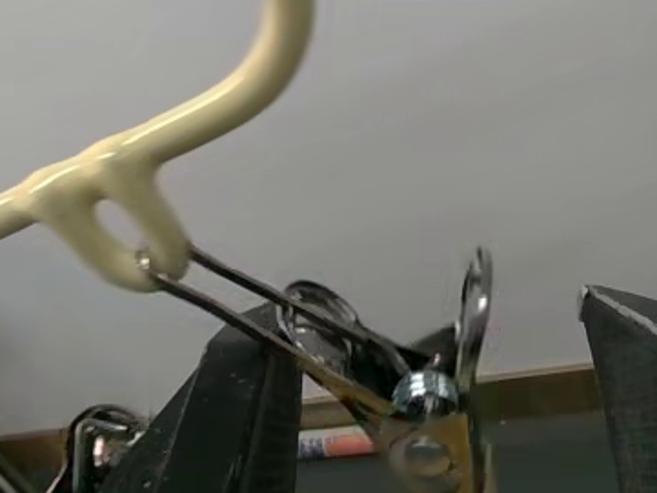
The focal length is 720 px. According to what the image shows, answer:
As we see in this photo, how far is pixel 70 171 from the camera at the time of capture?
0.085 metres

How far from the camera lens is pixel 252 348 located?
82 millimetres

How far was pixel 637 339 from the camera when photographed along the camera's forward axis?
82 mm

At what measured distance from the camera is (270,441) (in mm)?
76

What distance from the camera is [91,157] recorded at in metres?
0.085

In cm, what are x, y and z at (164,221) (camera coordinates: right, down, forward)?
(-2.0, -0.3, 9.1)

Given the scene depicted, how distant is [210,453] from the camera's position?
0.068 metres

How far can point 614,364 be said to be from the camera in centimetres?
9.1

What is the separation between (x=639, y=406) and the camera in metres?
0.082
